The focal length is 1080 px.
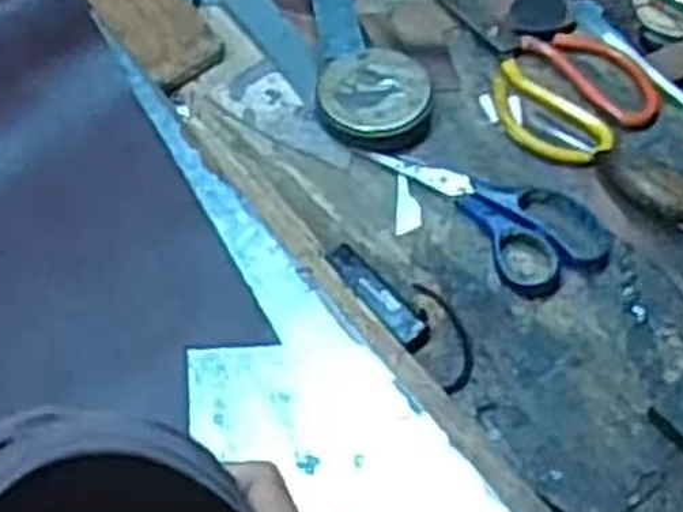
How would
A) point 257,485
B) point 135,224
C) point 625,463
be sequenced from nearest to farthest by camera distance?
point 257,485, point 625,463, point 135,224

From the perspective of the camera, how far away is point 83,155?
694mm

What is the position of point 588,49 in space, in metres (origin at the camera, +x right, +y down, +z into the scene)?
(0.170, -0.142, 0.742)

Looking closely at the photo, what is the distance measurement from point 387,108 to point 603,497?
0.27 m

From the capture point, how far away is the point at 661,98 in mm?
725

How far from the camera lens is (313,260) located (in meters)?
0.65

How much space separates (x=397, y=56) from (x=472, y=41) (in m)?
0.06

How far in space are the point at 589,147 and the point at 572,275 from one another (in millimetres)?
93

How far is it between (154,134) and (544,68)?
0.27m

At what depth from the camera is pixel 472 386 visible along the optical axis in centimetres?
62.4

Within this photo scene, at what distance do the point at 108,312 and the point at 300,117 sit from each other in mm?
195

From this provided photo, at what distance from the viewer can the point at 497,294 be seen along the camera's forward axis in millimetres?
653

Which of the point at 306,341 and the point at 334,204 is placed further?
the point at 334,204

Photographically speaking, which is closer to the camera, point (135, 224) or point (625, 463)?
point (625, 463)

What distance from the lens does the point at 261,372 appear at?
1.993 ft

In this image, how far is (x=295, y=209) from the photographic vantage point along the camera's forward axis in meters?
0.69

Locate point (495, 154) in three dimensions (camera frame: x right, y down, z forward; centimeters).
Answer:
(10.1, -6.7, 70.9)

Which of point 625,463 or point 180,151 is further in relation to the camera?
point 180,151

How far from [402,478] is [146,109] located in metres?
0.30

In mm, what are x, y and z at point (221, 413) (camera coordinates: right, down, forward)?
(-66, 87, 595)

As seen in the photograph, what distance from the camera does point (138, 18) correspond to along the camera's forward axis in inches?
30.14

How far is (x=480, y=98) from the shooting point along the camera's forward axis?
72.9 centimetres

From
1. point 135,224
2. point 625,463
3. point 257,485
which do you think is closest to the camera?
point 257,485
